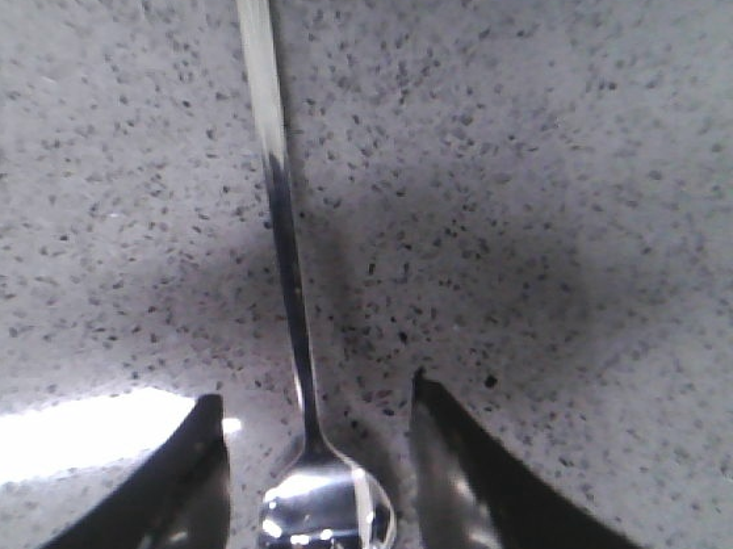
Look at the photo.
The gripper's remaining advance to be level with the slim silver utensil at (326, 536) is 39 millimetres.
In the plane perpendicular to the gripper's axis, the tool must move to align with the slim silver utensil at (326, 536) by 2 millimetres right and 60 millimetres down.
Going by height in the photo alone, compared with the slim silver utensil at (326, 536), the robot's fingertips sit higher.
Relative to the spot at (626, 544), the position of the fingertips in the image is higher.
